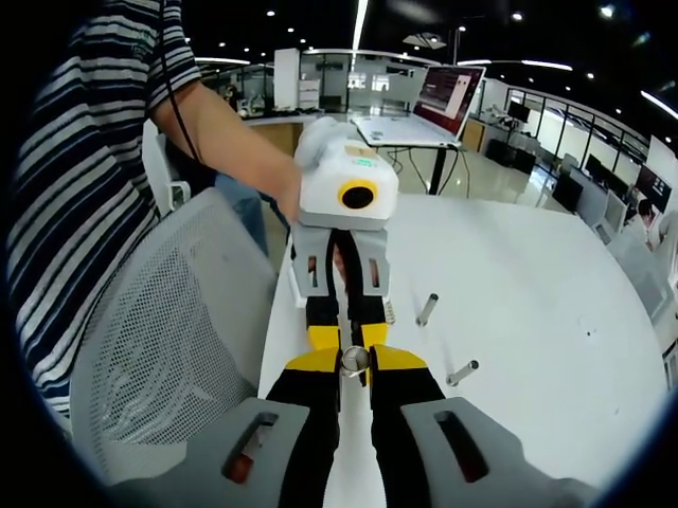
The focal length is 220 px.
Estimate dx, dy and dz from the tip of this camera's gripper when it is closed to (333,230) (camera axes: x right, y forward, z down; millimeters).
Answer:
(-16, 67, -79)

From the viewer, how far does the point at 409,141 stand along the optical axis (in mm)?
500

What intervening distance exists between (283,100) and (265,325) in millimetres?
5688

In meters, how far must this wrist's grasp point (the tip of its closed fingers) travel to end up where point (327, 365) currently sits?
0.039

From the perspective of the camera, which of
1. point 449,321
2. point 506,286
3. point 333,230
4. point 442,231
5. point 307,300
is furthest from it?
point 442,231

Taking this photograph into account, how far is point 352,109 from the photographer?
461.2 cm

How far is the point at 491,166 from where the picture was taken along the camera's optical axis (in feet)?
11.874

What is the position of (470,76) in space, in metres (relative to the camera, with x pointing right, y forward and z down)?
(0.330, 0.395, -0.464)

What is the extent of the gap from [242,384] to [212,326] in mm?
82

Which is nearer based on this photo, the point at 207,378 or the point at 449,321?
the point at 207,378

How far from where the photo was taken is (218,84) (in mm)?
3506

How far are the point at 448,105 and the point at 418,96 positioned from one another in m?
0.226

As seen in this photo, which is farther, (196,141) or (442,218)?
(442,218)

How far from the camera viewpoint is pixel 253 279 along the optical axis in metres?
0.296

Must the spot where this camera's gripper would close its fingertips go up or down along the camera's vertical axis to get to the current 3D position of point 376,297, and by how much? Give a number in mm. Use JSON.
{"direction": "up", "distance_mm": 23}

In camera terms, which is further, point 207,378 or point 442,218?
point 442,218

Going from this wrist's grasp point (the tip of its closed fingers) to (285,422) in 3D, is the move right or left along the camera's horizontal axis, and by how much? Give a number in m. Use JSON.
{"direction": "left", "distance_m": 0.021}

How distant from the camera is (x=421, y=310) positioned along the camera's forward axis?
303mm

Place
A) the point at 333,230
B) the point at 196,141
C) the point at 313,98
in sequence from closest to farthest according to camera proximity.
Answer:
the point at 333,230, the point at 196,141, the point at 313,98

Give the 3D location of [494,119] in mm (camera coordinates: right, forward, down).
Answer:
(3407, 3723, -3044)

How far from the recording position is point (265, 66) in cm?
353.4

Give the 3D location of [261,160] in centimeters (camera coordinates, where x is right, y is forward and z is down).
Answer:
(-10.2, 23.5, -10.5)

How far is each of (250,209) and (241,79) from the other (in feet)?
15.948

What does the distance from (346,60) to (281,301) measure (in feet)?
18.795

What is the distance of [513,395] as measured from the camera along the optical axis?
7.33 inches

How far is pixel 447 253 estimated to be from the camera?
1.314ft

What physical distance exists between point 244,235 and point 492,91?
618.8 centimetres
